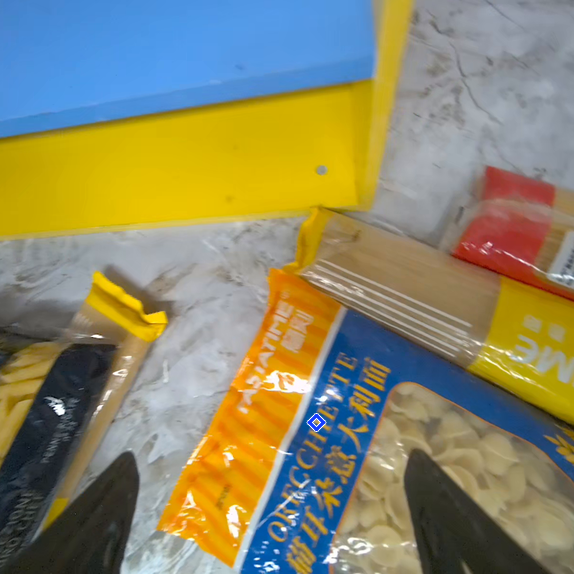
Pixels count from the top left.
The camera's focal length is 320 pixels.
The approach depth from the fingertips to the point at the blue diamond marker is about 3 inches.
